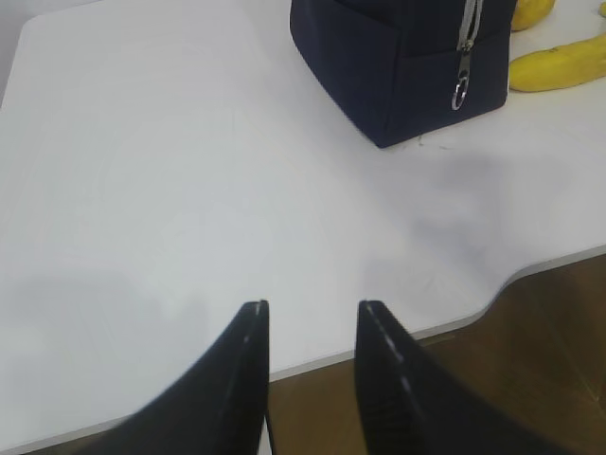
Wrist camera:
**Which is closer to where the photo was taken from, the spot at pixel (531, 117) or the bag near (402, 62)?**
The bag near (402, 62)

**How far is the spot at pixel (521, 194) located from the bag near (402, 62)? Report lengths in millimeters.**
146 millimeters

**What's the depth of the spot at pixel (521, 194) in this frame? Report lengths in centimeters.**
38.4 centimeters

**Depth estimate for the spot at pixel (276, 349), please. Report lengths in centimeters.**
32.5 centimeters

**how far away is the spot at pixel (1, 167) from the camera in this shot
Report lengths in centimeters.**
46.7 centimeters

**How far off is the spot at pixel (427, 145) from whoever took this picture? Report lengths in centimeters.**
42.7 centimeters

